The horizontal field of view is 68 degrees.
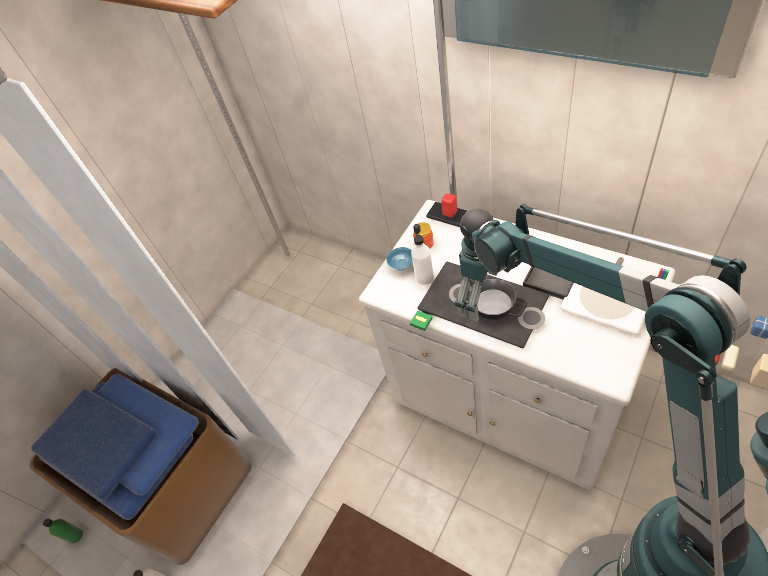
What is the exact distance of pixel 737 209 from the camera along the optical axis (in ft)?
6.37

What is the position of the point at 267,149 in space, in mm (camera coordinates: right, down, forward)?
(-635, -755, 3113)

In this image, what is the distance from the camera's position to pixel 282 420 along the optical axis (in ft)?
9.21

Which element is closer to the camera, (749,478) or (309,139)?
(749,478)

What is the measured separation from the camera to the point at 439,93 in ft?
7.28

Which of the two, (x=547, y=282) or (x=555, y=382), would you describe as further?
(x=547, y=282)

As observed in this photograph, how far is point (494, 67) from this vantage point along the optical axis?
200.6 cm

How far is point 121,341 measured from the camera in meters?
2.78

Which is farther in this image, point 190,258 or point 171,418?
point 190,258

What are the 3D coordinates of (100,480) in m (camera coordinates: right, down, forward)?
(-1.046, 0.710, 2.107)

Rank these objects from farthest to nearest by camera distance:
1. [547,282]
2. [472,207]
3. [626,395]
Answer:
[472,207] > [547,282] > [626,395]

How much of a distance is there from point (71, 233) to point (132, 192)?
327 mm

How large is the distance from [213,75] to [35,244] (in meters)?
1.33

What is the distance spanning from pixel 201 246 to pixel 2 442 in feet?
4.11

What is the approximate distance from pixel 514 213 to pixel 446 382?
0.81 m

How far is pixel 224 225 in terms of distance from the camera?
3149 millimetres

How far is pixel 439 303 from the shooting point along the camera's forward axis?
2.03m

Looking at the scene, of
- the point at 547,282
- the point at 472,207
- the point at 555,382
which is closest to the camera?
the point at 555,382

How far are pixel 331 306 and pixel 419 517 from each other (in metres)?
1.25

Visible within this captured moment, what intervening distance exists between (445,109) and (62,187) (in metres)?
1.26

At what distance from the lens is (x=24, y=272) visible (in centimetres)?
192.6

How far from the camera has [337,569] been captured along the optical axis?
2.35 m

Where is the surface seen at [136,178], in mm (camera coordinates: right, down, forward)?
(-1109, -491, 2560)
